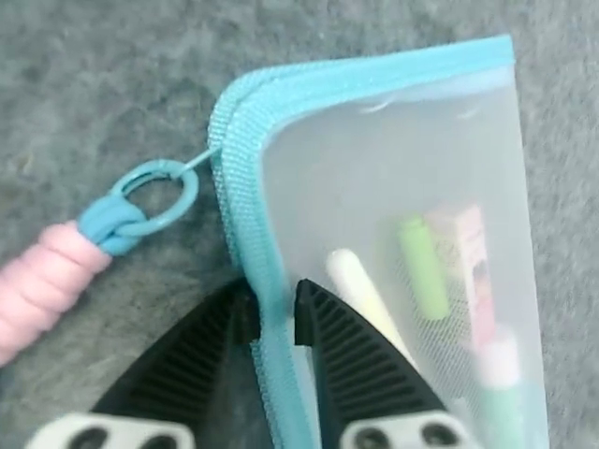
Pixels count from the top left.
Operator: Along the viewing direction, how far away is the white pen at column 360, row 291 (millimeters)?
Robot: 139 millimetres.
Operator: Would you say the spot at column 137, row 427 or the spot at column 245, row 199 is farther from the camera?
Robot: The spot at column 245, row 199.
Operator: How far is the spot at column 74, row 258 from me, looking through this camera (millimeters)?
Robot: 93 millimetres.
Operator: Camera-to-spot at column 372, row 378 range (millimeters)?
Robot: 90 millimetres.
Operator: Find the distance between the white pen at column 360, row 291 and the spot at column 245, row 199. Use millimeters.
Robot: 51 millimetres.
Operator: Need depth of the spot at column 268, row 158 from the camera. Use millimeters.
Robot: 122 millimetres.
